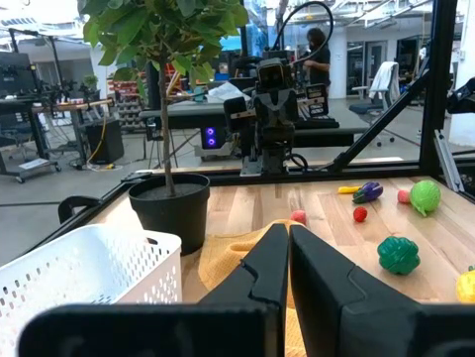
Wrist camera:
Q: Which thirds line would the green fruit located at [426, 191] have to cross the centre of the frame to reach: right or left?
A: left
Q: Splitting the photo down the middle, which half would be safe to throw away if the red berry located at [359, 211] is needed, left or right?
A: left
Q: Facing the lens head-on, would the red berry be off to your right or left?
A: left
